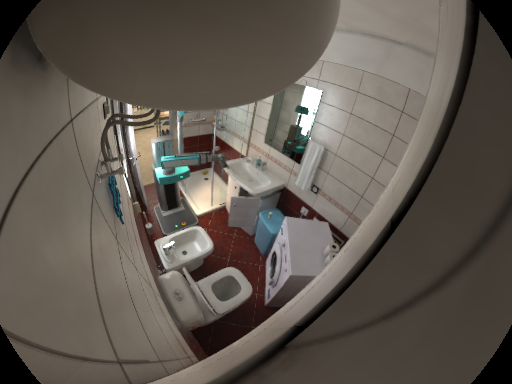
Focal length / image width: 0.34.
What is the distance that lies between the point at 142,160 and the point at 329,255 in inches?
160.32

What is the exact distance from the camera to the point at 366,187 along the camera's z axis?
127.2 centimetres

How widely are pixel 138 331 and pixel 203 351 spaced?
4.595 feet

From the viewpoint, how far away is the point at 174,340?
462 mm

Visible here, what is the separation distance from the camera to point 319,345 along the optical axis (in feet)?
1.732

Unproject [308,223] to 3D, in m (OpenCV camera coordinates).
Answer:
(0.484, 0.290, 1.535)

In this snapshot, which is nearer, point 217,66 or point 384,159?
point 217,66

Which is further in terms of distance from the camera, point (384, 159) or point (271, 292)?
point (271, 292)

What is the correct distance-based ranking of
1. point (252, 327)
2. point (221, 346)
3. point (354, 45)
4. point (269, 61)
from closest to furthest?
point (269, 61)
point (354, 45)
point (221, 346)
point (252, 327)

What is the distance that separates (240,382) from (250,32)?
4.742ft

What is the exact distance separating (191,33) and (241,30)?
1.86 inches

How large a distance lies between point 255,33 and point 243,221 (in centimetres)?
203.3

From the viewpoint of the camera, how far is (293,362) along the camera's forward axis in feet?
1.727

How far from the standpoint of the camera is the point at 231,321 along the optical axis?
55.40 inches

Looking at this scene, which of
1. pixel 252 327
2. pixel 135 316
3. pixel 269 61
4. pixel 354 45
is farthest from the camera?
pixel 252 327

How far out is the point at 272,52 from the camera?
15.2cm

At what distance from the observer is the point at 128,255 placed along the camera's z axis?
0.514 m

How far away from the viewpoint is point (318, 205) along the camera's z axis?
173.3 centimetres

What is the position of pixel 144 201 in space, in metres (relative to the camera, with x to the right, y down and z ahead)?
(-1.630, 0.139, 2.179)

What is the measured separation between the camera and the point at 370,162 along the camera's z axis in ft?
3.899

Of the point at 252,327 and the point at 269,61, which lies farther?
the point at 252,327

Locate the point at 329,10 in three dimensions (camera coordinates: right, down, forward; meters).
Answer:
(0.111, -0.274, 0.141)

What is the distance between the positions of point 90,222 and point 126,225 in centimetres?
57.6
